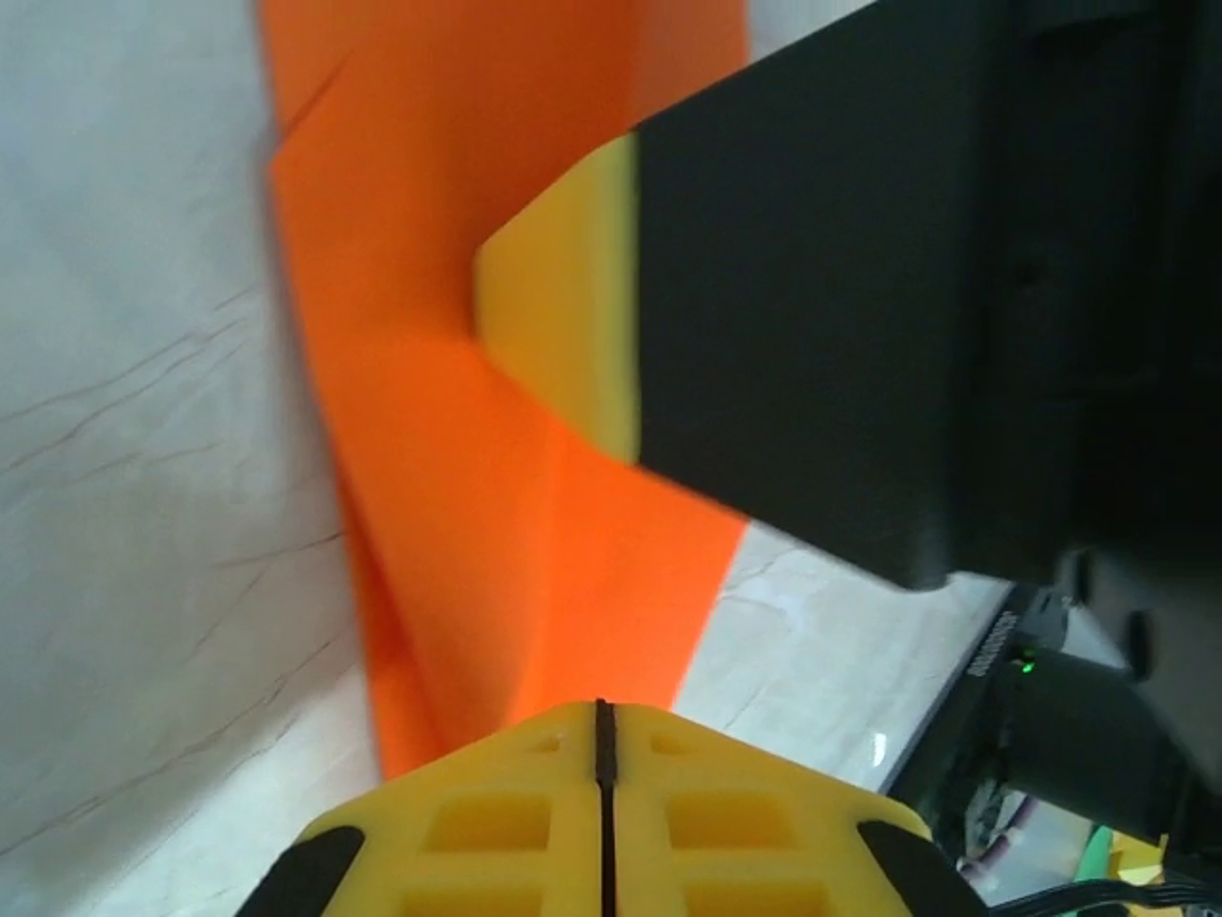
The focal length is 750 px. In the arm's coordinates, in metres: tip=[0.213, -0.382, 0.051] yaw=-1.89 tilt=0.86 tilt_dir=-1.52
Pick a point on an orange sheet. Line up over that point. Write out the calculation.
Orange sheet: pixel (531, 574)
Going straight down, the gripper lands at: (444, 664)
Offset right in the picture ≈ 0.018 m
Offset up in the picture ≈ 0.010 m
Picture right, in the arm's axes = (cos(yaw), sin(yaw)) = (cos(-1.89), sin(-1.89)) = (-0.314, -0.949)
Picture up, in the arm's axes = (-sin(yaw), cos(yaw)) = (0.949, -0.314)
Move = offset right × picture right + offset up × picture up = 0.018 × (-0.314, -0.949) + 0.010 × (0.949, -0.314) = (0.004, -0.020) m
New position = tip + move = (0.213, -0.382) + (0.004, -0.020) = (0.217, -0.402) m
Length of the move = √(0.004² + (-0.020)²) = 0.02040 m
Lined up to begin with (within 0.02 m)? 0.02040 ≥ 0.02, so no
